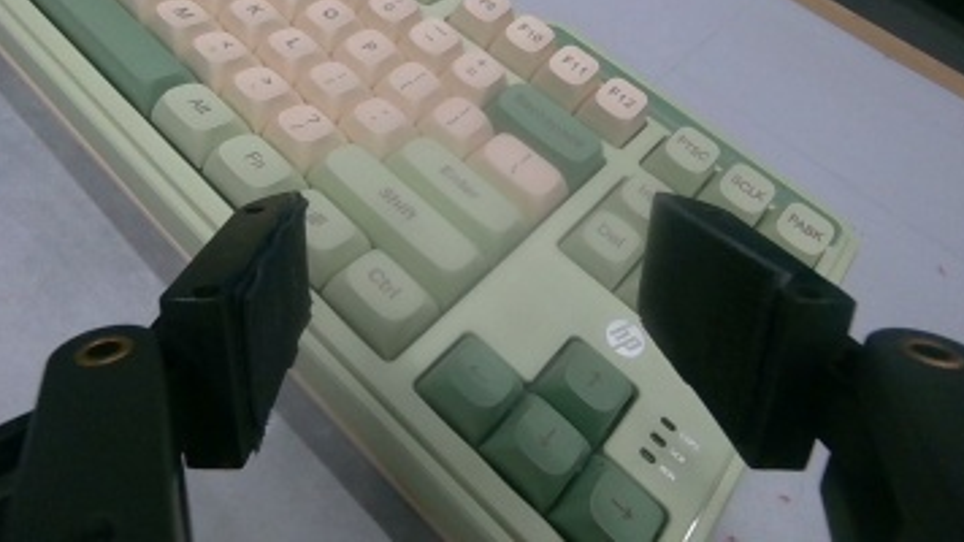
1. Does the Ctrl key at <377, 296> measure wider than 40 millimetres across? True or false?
False
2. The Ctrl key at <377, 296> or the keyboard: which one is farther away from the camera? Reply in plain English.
the keyboard
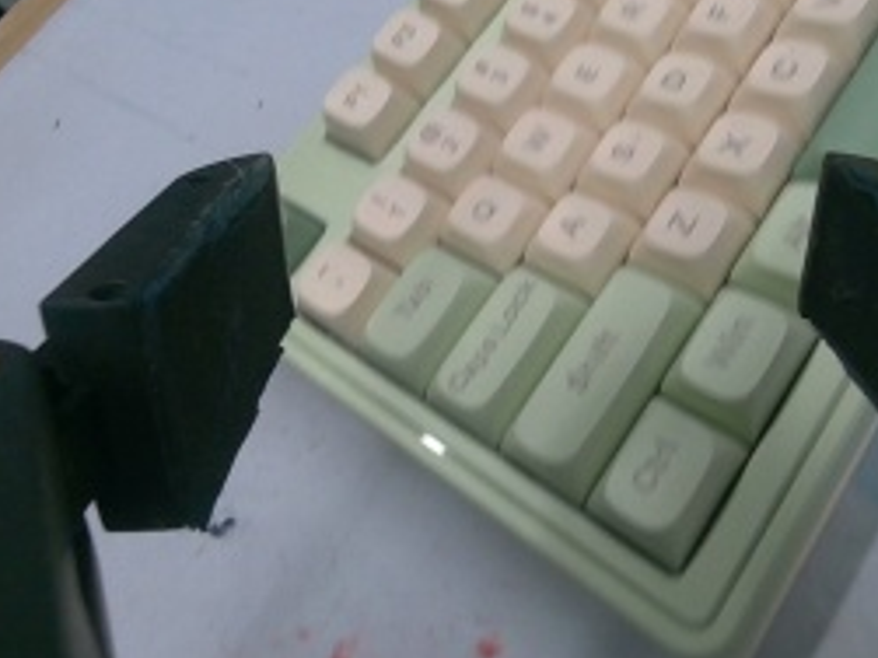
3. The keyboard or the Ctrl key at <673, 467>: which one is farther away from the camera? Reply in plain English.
the keyboard
